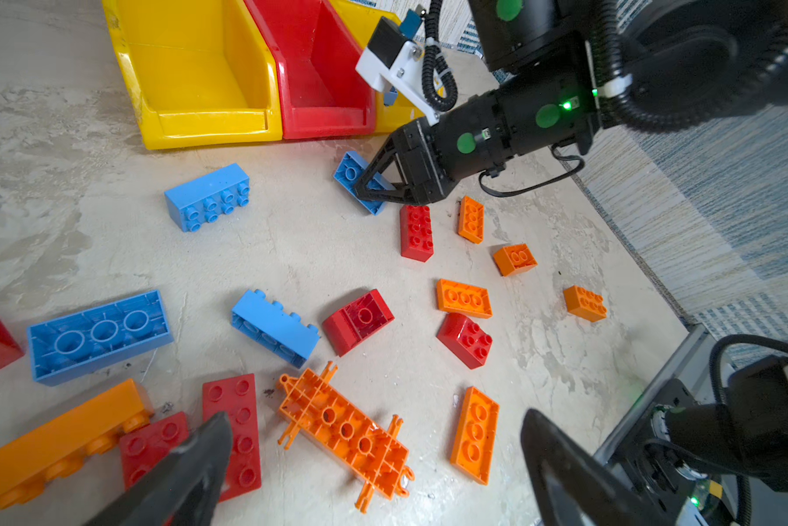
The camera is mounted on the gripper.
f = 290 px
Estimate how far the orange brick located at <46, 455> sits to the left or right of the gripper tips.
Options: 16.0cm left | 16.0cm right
16.0cm left
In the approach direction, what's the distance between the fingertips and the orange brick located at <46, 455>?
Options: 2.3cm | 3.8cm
2.3cm
